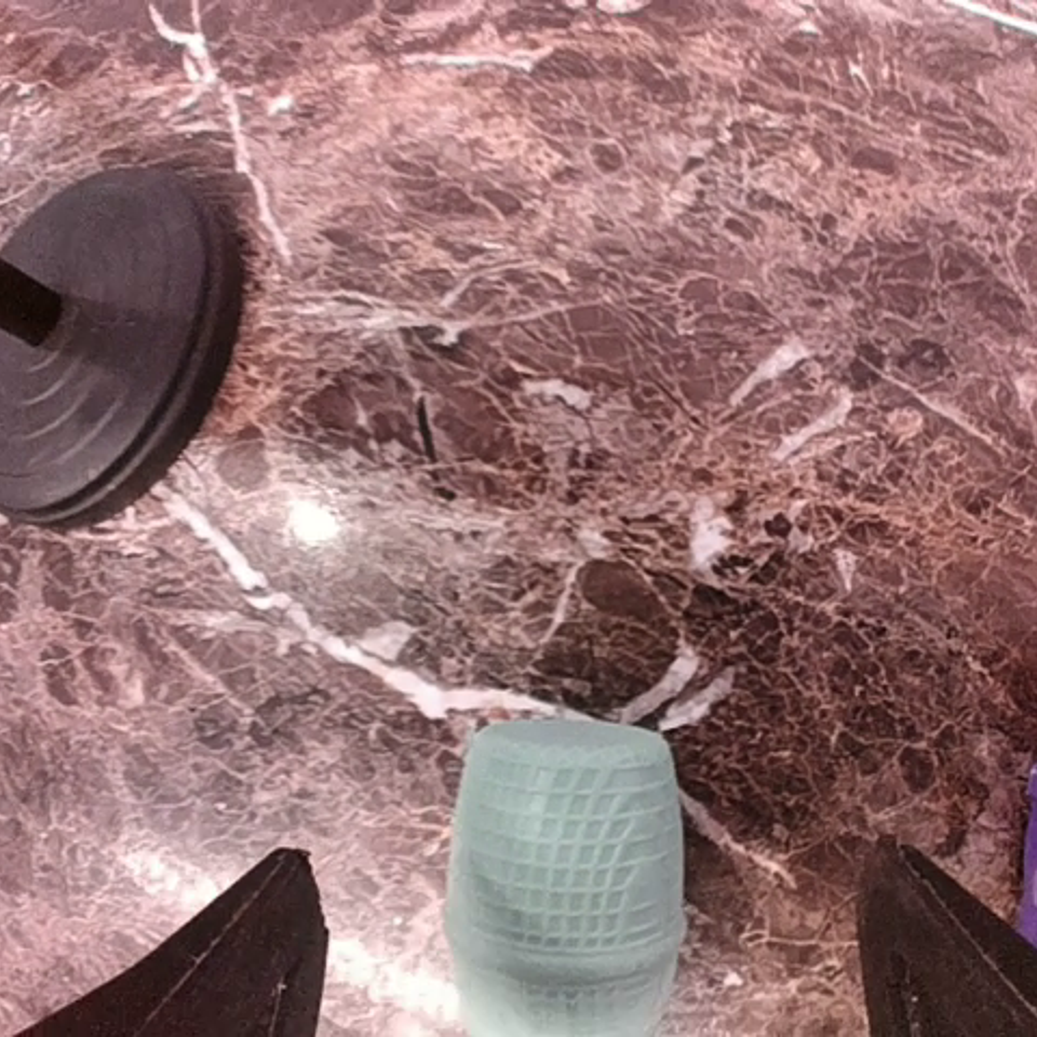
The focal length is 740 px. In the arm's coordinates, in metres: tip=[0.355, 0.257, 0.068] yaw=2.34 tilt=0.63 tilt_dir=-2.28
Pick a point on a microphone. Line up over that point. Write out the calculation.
Microphone: at (562, 886)
Where the gripper would land: (600, 862)
Offset right in the image ≈ -0.006 m
Offset up in the image ≈ -0.004 m
Image right, in the arm's axes = (cos(yaw), sin(yaw)) = (cos(2.34), sin(2.34)) = (-0.696, 0.718)
Image up, in the arm's axes = (-sin(yaw), cos(yaw)) = (-0.718, -0.696)
Move = offset right × image right + offset up × image up = -0.006 × (-0.696, 0.718) + (-0.004) × (-0.718, -0.696) = (0.007, -0.002) m
Target = tip + move = (0.355, 0.257) + (0.007, -0.002) = (0.362, 0.255) m
Length of the move = √(0.007² + (-0.002)²) = 0.007 m
Lined up to begin with (within 0.02 m)? 0.007 < 0.02, so yes
